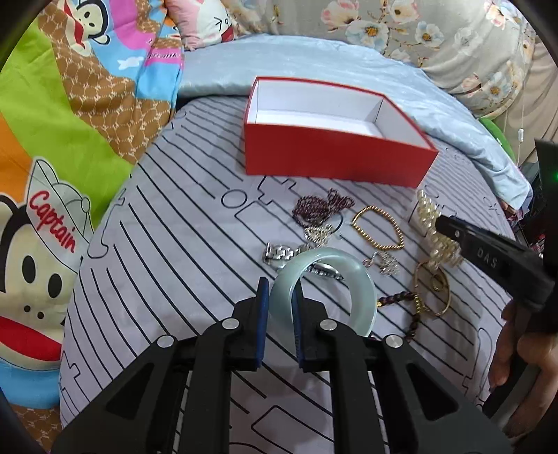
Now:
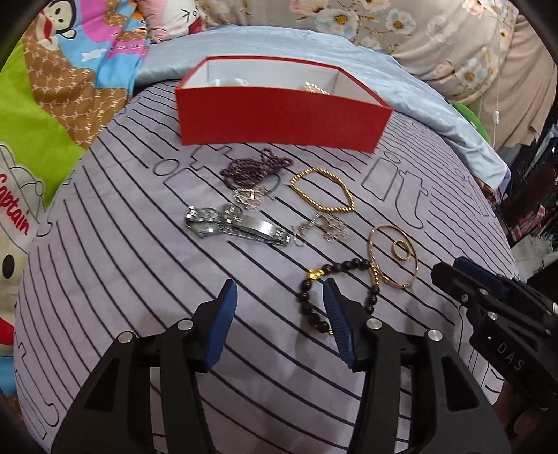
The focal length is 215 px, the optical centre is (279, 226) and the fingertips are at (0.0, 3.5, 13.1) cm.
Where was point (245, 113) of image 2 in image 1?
[311, 151]
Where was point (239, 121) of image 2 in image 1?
[304, 158]
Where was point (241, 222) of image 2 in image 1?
[316, 261]
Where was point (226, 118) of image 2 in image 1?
[293, 155]
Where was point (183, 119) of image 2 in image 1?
[248, 150]
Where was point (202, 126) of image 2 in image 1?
[268, 159]
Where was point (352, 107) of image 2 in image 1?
[404, 150]
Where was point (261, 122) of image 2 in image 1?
[324, 160]
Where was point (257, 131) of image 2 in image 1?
[320, 167]
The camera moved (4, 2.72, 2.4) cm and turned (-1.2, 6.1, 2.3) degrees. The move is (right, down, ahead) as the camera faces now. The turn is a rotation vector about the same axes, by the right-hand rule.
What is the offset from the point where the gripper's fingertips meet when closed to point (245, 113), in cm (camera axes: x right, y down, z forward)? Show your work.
In image 1: (311, 151)
Lens distortion: too large to triangulate
Estimated depth ≈ 18.3 cm
Right of the camera ≈ -3.2 cm
Down from the camera ≈ -10.8 cm
Offset = (right, down, depth) − fingertips = (-3.2, -10.8, 18.3) − (0.0, 3.5, 13.1) = (-3.2, -14.3, 5.2) cm
Between the fingers? no
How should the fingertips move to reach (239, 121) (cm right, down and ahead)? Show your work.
In image 1: (304, 158)
Lens distortion: too large to triangulate
Estimated depth ≈ 18.9 cm
Right of the camera ≈ -3.9 cm
Down from the camera ≈ -10.3 cm
Offset = (right, down, depth) − fingertips = (-3.9, -10.3, 18.9) − (0.0, 3.5, 13.1) = (-3.9, -13.8, 5.8) cm
Between the fingers? no
